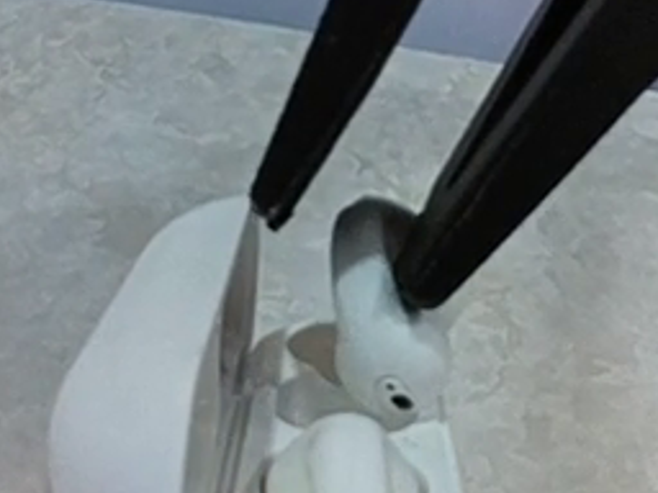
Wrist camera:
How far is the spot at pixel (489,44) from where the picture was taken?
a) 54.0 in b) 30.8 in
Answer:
b
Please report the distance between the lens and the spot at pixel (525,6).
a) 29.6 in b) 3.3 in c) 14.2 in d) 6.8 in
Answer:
a
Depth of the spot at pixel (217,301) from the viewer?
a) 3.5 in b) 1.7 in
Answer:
a
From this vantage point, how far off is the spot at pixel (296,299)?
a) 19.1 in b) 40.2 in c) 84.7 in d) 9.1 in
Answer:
a
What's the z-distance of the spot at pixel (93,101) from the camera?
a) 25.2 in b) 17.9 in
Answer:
a
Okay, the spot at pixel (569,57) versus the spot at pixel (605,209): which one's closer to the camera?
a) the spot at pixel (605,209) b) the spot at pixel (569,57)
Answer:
b
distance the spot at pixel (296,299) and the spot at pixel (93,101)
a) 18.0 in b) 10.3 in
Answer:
b
